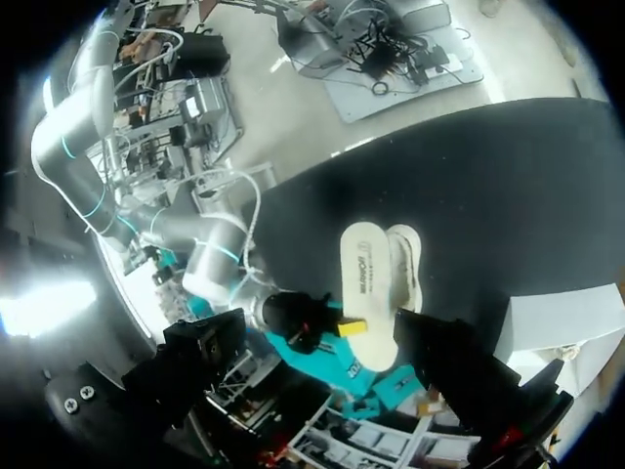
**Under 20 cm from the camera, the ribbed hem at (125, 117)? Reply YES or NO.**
No ribbed hem in view, so I can't say.

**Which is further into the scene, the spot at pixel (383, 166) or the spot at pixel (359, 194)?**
the spot at pixel (359, 194)

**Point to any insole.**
(363, 287)

